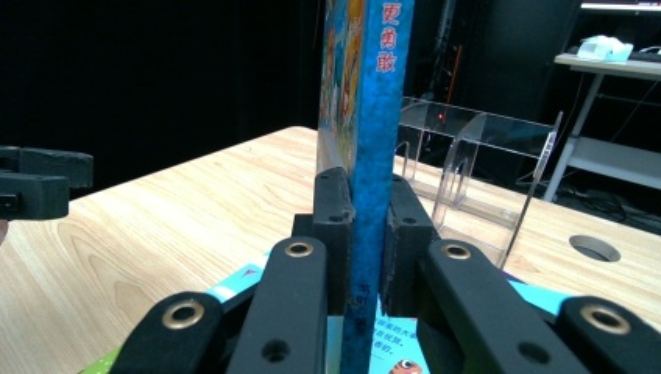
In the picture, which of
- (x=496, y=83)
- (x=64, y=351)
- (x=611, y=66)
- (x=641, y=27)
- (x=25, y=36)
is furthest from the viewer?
(x=496, y=83)

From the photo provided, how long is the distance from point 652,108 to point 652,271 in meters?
1.557

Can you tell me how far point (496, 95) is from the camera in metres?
1.712

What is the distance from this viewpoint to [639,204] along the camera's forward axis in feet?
5.605

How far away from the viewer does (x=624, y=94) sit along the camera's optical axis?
1.472 metres

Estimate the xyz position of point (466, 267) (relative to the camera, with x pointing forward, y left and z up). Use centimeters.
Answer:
(6.6, -2.7, -1.6)

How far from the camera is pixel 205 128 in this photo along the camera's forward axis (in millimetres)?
1134

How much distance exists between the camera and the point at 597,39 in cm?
114.5

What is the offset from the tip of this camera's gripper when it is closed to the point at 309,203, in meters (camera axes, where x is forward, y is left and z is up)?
(0.343, 0.036, -0.016)

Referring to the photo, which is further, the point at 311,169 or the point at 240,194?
the point at 311,169

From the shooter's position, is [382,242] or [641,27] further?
[641,27]

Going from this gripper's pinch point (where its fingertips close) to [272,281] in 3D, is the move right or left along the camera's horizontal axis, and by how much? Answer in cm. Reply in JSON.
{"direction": "left", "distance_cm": 1.9}

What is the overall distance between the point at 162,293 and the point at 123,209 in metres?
0.174

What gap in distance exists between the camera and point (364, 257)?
8.3 cm

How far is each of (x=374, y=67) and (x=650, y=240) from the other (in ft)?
1.722

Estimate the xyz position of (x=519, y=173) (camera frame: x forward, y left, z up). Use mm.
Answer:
(1686, -951, 65)

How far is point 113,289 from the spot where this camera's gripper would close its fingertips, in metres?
0.301

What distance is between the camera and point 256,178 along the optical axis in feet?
1.683

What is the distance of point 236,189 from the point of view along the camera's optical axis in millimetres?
482

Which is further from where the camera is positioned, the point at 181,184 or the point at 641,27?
the point at 641,27

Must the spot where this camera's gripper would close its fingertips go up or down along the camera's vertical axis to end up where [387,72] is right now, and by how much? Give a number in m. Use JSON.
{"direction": "up", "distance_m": 0.030}

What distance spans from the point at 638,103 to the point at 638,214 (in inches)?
23.24

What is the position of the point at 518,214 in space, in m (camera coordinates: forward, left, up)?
(0.448, -0.250, -0.037)

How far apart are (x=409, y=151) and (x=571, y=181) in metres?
1.872

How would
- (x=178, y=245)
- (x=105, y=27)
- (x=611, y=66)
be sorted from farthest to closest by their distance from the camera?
(x=611, y=66)
(x=105, y=27)
(x=178, y=245)

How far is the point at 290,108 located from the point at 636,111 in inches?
59.44

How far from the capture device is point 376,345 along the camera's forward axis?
21.2 centimetres
